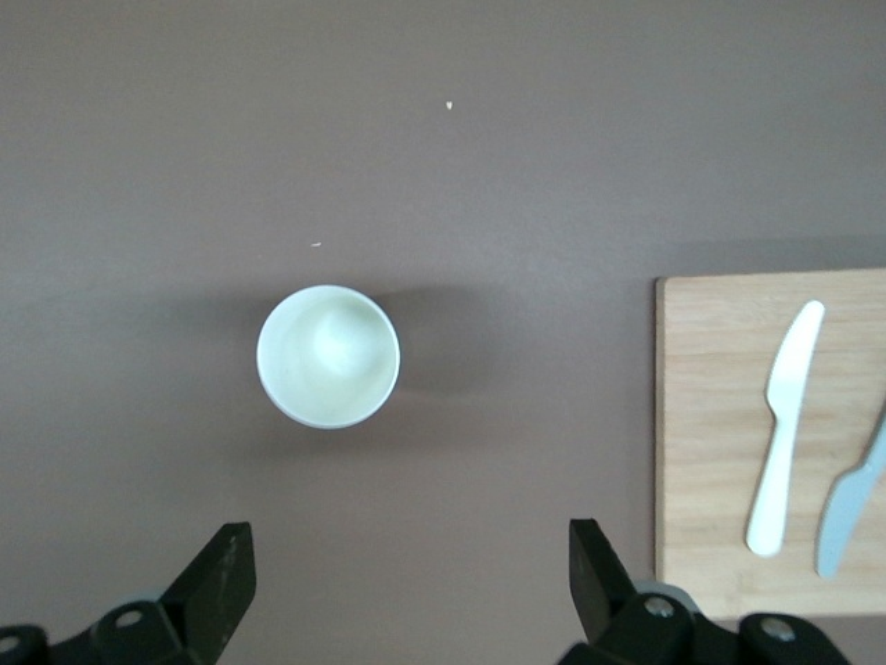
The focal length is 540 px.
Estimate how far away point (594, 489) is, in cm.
37.3
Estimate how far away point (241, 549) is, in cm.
14.0
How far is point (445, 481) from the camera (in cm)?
37.3
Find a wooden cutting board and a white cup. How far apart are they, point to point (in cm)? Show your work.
Wooden cutting board: pixel (721, 326), depth ≈ 34.8 cm
White cup: pixel (327, 353), depth ≈ 36.2 cm
Offset across the image ≈ 26.1 cm
Depth offset = 36.2 − 34.8 = 1.4 cm
Straight-line distance = √(offset across the image² + depth offset²) = √(26.1² + 1.4²) = 26.1 cm
